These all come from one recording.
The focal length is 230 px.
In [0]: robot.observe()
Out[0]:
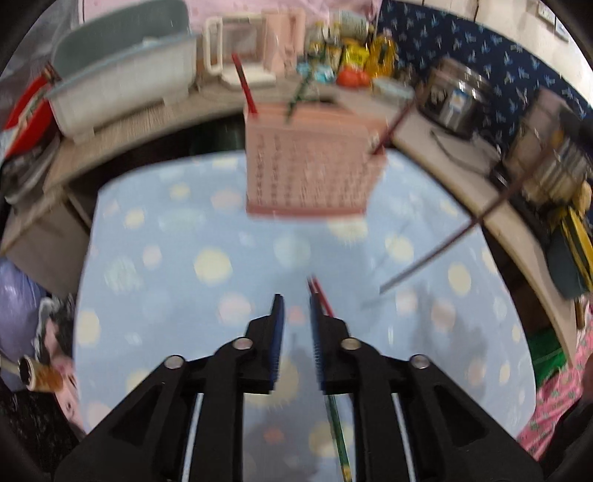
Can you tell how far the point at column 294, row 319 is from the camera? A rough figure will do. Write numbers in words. two hundred forty-two millimetres
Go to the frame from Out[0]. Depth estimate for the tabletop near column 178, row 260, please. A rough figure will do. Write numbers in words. two hundred sixty-five millimetres
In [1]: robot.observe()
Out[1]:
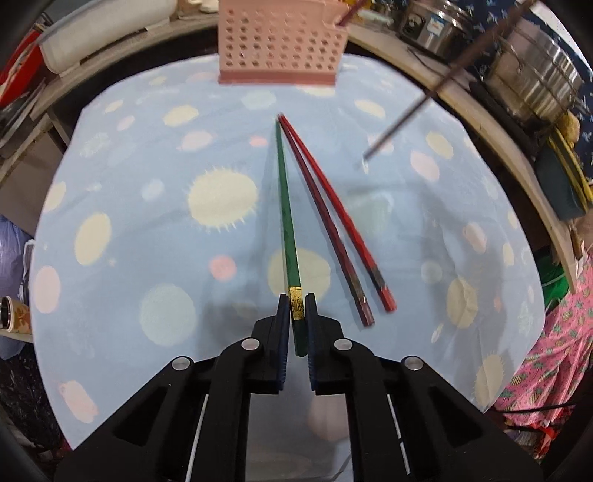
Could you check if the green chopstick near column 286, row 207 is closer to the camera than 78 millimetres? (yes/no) no
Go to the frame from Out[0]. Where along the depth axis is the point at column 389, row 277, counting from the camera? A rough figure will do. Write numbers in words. two hundred eighty-eight millimetres
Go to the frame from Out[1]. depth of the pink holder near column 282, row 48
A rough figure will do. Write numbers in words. two hundred thirty-three millimetres
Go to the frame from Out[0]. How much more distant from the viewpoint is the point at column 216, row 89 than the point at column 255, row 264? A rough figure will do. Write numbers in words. two hundred seven millimetres
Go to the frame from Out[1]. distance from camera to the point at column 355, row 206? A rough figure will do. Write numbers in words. two hundred two millimetres
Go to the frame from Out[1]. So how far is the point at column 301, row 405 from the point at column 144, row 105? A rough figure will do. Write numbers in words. four hundred three millimetres
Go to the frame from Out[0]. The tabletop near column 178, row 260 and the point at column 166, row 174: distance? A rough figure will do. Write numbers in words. one hundred ninety-eight millimetres
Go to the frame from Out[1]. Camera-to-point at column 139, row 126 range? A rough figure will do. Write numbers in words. two hundred fifteen millimetres
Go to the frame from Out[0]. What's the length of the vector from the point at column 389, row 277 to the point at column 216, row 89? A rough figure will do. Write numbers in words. five hundred ninety-eight millimetres
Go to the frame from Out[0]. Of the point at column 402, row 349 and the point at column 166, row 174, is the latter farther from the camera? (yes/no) yes
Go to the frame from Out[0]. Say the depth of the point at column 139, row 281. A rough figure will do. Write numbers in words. two hundred thirty-eight millimetres
